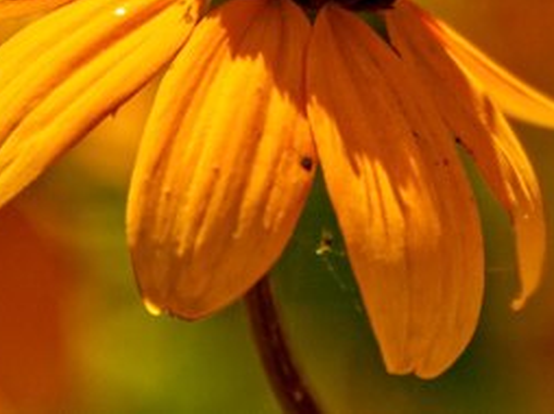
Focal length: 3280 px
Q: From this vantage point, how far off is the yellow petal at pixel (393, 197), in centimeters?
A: ~16.1 centimeters
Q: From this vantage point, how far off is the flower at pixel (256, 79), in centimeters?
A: ~16.7 centimeters
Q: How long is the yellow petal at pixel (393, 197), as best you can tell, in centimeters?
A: ~1.8 centimeters
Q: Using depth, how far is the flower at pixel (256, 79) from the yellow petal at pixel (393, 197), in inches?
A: ~0.4 inches
